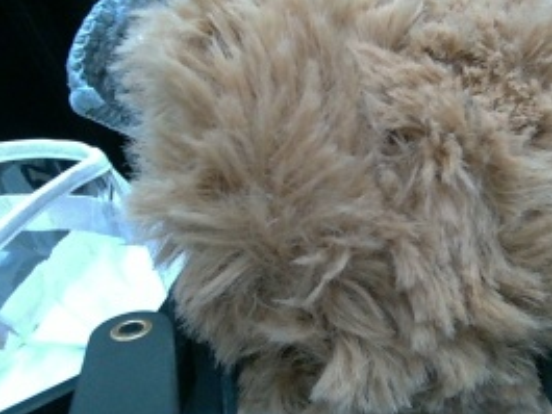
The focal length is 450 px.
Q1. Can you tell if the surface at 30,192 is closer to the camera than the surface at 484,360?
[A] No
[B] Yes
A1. A

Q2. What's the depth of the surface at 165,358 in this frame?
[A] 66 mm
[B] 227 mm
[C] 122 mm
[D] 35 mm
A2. A

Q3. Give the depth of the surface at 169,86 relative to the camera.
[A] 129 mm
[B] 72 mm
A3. B

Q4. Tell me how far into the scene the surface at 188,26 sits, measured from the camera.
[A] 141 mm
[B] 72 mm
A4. B

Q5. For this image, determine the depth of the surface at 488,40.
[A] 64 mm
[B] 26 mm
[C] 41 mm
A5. A

